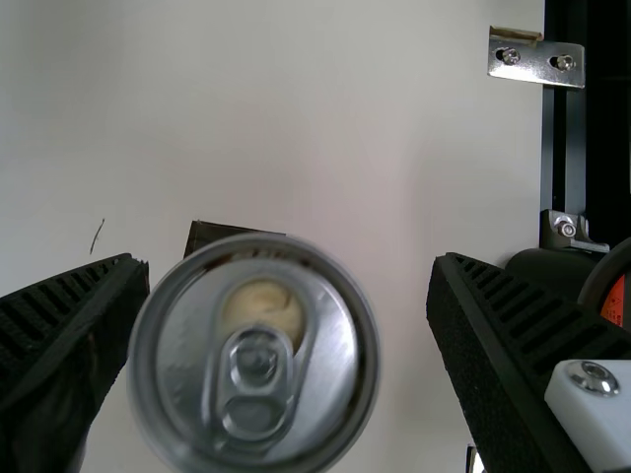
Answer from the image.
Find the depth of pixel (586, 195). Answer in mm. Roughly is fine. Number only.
259
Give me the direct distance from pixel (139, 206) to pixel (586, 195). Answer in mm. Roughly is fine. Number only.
294
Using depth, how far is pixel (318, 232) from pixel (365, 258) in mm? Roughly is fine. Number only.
33
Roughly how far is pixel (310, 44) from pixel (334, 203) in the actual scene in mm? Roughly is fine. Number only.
112
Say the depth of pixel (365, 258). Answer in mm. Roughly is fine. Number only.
239
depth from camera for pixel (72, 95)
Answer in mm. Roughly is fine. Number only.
246
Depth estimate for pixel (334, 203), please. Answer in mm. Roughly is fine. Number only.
244
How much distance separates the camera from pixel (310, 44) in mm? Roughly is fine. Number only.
260
